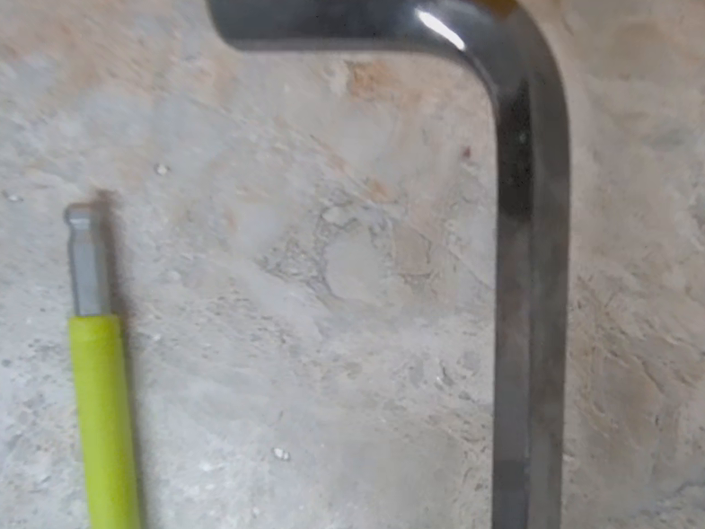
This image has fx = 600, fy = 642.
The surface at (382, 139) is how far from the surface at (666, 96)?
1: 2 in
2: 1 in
1
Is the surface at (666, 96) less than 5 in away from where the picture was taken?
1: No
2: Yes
2
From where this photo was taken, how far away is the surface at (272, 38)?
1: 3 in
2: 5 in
2
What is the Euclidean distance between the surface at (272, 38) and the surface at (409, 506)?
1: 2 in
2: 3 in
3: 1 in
2
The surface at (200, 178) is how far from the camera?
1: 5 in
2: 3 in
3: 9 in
1
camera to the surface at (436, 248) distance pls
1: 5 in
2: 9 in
1
